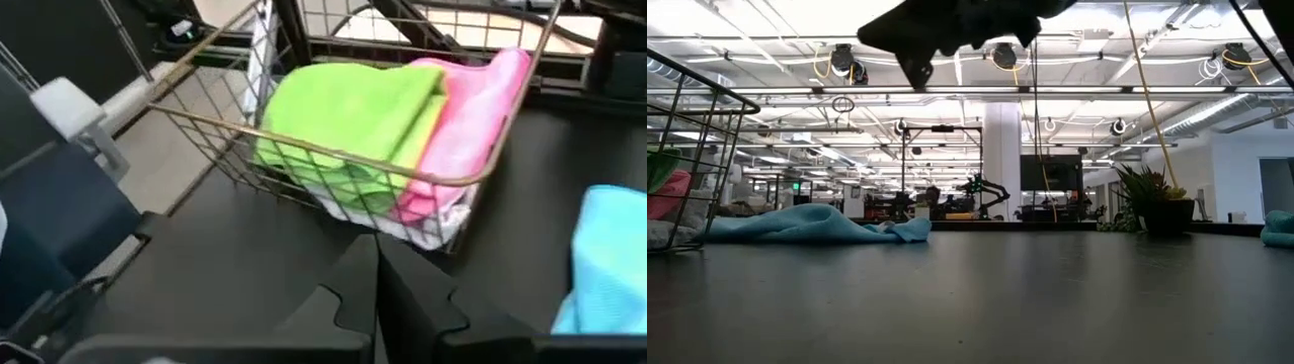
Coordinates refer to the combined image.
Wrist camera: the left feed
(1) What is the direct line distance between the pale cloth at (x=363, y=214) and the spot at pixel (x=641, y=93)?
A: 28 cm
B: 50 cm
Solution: A
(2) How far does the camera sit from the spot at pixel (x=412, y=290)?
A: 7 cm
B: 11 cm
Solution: A
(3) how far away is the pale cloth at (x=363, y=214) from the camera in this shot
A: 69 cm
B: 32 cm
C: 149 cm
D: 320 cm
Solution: B
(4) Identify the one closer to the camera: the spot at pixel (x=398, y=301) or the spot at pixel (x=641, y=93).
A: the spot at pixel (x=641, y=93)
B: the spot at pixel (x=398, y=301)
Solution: B
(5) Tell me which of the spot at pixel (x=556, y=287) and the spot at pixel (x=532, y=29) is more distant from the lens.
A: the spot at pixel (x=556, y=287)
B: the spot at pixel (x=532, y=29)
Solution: B
